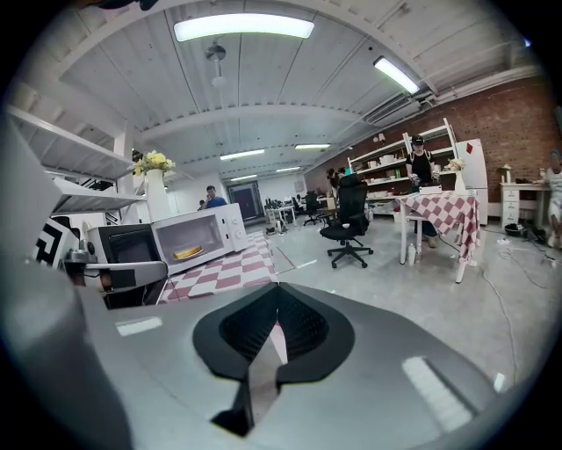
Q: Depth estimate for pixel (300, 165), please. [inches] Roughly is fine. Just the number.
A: 211
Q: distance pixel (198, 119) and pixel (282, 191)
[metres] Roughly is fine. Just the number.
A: 3.97
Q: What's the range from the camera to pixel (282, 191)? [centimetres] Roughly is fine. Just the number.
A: 541
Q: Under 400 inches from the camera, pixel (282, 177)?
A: Yes.
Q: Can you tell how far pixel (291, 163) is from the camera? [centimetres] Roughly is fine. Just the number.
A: 536
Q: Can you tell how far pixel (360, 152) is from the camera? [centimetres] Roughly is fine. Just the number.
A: 353
